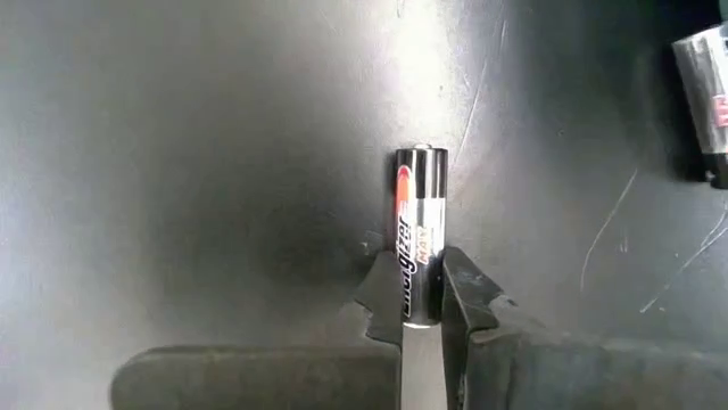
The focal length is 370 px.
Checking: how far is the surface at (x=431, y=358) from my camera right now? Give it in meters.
0.115 meters.

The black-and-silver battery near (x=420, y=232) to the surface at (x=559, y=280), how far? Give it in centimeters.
5.3 centimeters.

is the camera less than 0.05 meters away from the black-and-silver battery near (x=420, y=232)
No.

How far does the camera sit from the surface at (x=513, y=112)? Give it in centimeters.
10.9 centimeters.

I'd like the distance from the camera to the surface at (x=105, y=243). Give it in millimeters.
109 millimeters.

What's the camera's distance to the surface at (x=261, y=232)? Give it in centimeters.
11.0 centimeters.

